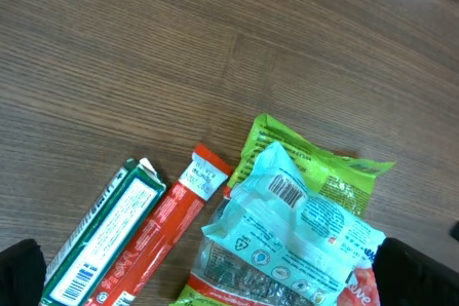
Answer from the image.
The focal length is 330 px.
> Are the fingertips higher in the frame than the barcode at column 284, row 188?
no
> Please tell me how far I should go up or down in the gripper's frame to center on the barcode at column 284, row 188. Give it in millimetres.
down: 57 millimetres
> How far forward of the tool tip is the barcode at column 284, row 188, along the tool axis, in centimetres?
approximately 11.8 centimetres
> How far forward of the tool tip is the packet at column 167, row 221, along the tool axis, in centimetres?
approximately 11.5 centimetres
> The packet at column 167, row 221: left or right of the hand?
left
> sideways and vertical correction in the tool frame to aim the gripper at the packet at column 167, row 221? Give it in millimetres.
left: 30 millimetres / down: 83 millimetres
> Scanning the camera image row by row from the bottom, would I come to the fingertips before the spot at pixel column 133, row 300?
no
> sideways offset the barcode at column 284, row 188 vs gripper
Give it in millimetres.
right: 51 millimetres
